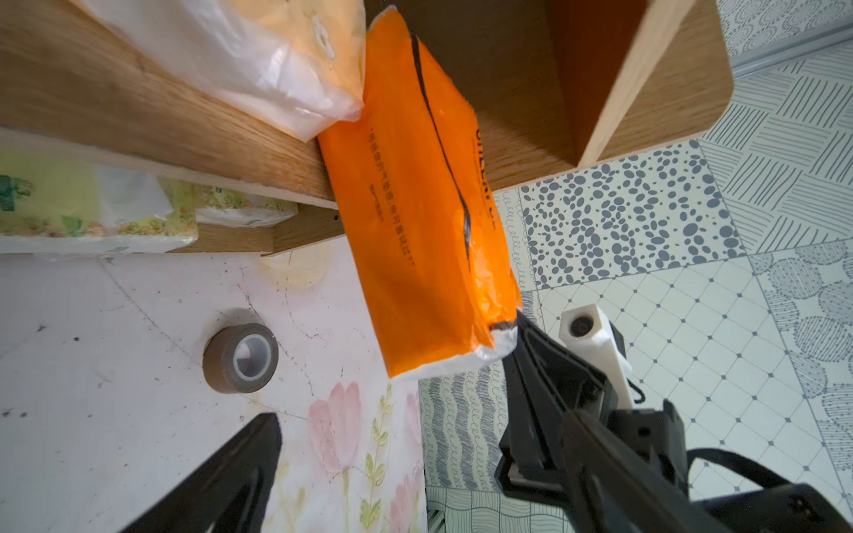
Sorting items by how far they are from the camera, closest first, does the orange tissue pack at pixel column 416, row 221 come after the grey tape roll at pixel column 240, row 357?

No.

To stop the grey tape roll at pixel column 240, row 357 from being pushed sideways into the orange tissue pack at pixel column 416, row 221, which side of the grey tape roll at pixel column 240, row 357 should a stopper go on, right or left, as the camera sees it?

Right.

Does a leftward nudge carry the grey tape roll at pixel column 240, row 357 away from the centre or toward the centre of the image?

Away from the centre.

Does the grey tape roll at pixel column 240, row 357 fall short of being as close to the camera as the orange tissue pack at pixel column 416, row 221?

Yes.

